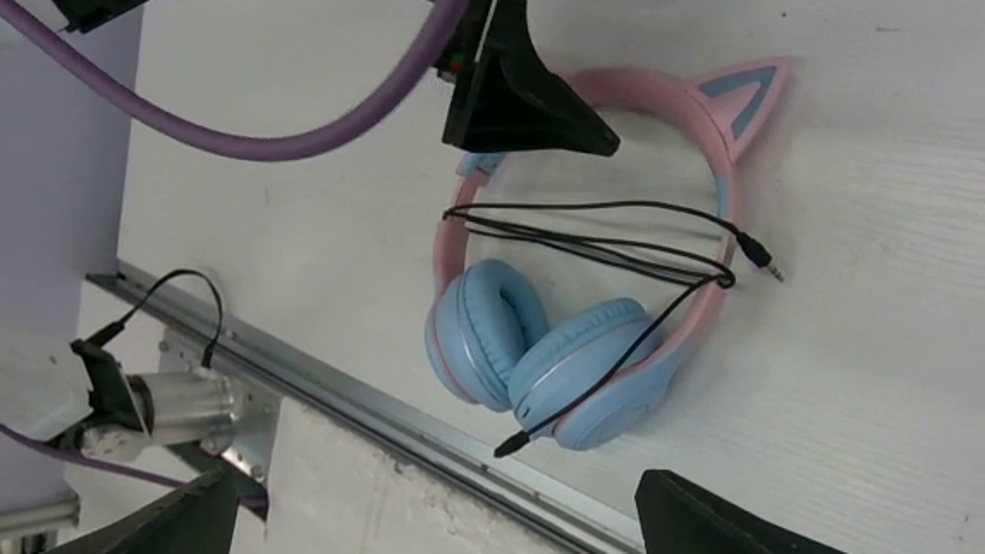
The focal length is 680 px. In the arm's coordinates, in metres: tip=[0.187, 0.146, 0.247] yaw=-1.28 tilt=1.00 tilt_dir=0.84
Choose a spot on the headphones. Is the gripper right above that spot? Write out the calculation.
Headphones: at (590, 331)
Going straight down, the gripper lands at: (758, 405)
Offset right in the image ≈ -0.064 m
Offset up in the image ≈ 0.039 m
Image right, in the arm's axes = (cos(yaw), sin(yaw)) = (cos(-1.28), sin(-1.28)) = (0.287, -0.958)
Image up, in the arm's axes = (-sin(yaw), cos(yaw)) = (0.958, 0.287)
Move = offset right · image right + offset up · image up = -0.064 · (0.287, -0.958) + 0.039 · (0.958, 0.287) = (0.019, 0.073) m
New position = tip + move = (0.187, 0.146) + (0.019, 0.073) = (0.206, 0.219) m
Length of the move = √(0.019² + 0.073²) = 0.075 m
Lined up (within 0.02 m)? 0.075 ≥ 0.02, so no
